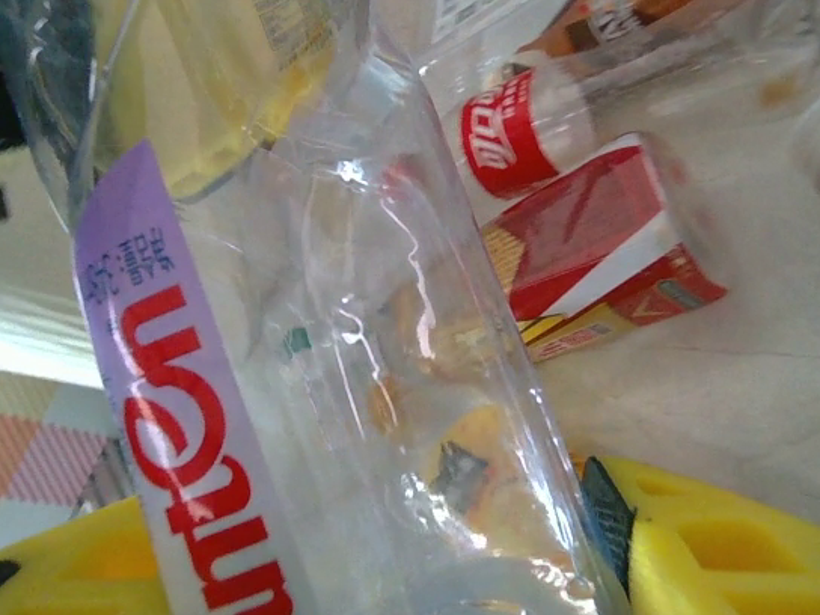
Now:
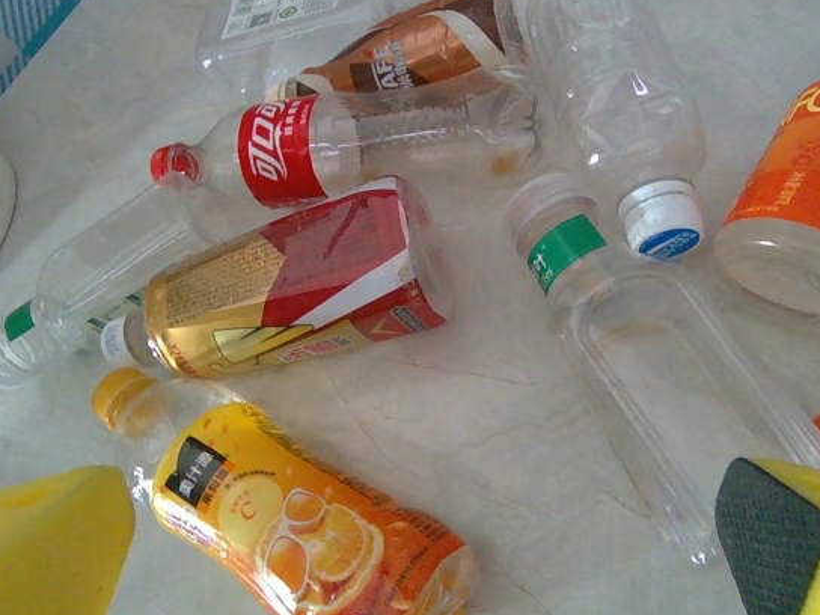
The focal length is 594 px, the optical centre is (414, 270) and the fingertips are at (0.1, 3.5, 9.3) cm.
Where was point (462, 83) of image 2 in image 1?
[703, 4]
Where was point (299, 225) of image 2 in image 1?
[534, 207]
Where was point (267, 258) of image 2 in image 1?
[506, 248]
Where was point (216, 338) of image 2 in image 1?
[466, 339]
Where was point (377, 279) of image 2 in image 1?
[632, 251]
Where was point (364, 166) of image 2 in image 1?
[597, 132]
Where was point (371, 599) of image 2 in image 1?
out of view
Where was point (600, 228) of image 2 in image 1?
out of view
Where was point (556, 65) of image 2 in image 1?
out of view
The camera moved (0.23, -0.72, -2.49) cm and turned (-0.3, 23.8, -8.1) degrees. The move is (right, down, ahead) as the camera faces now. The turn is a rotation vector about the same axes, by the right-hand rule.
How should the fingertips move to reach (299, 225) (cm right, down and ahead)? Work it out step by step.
In image 1: (534, 207)
Lens distortion: small
With the camera's turn undone = (534, 207) rotated by (0.3, -23.8, 8.1) degrees = (293, 204)
Shift in y = 204 - 225 = -21 px
Pixels from centre = 204 - 270 = -66 px
Depth = (focal length · move down - pixels from centre · move ahead) / shift = (594 · (-0.72) - (-66) · (-2.49)) / (-21) = (-427.68 - 164.34) / (-21) = -592.02 / (-21) = 28.2 cm
Right of the camera = (x - centre x) · depth / focal length = (299 - 414) · 28.2 / 594 = -5.5 cm
Down from the camera = (y - centre y) · depth / focal length = (225 - 270) · 28.2 / 594 = -2.1 cm
Offset = (right, down, depth) - fingertips = (-5.5, -2.1, 28.2) - (0.1, 3.5, 9.3) = (-5.6, -5.6, 18.9) cm
Between the fingers? no
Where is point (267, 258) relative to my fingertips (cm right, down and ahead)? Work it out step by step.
In image 1: (506, 248)
Lens distortion: small
With the camera's turn undone = (506, 248) rotated by (0.3, -23.8, 8.1) degrees = (258, 240)
Shift in y = 240 - 258 = -18 px
Pixels from centre = 240 - 270 = -30 px
Depth = (focal length · move down - pixels from centre · move ahead) / shift = (594 · (-0.72) - (-30) · (-2.49)) / (-18) = (-427.68 - 74.7) / (-18) = -502.38 / (-18) = 27.9 cm
Right of the camera = (x - centre x) · depth / focal length = (267 - 414) · 27.9 / 594 = -6.9 cm
Down from the camera = (y - centre y) · depth / focal length = (258 - 270) · 27.9 / 594 = -0.6 cm
Offset = (right, down, depth) - fingertips = (-6.9, -0.6, 27.9) - (0.1, 3.5, 9.3) = (-7.0, -4.1, 18.6) cm
Between the fingers? no
